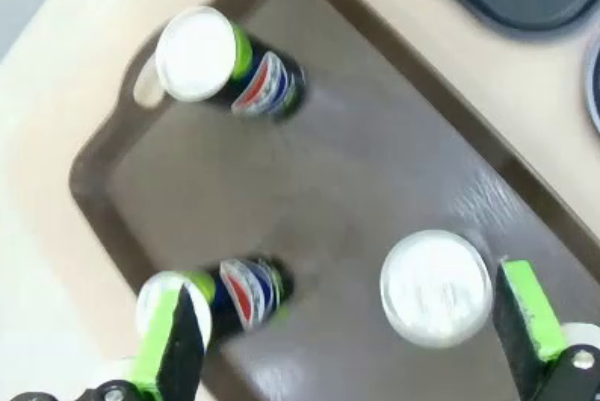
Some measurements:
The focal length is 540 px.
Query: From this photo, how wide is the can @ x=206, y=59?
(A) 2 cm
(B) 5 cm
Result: B
